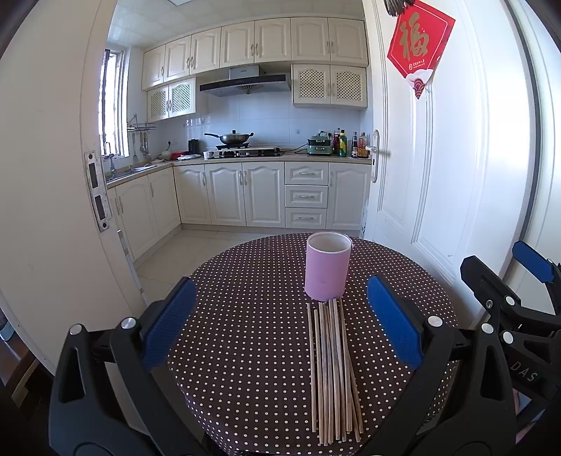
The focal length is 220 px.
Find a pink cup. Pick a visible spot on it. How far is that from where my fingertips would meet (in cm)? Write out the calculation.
Where the fingertips would meet: at (282, 274), depth ~ 13.1 cm
Pink cup: at (320, 255), depth ~ 33.0 cm
Forward = object depth - fingertip depth = 33.0 - 13.1 = 19.9 cm
Right of the fingertips ~ 5.7 cm
Down from the fingertips ~ 2.4 cm
Distance = sqrt(forward**2 + right**2 + down**2) = sqrt(19.9**2 + 5.7**2 + 2.4**2) = 20.8 cm
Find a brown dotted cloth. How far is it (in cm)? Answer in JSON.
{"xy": [238, 361], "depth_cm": 24.6}
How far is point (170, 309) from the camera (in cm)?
8.1
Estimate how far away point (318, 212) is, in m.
2.069
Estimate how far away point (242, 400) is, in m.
0.188
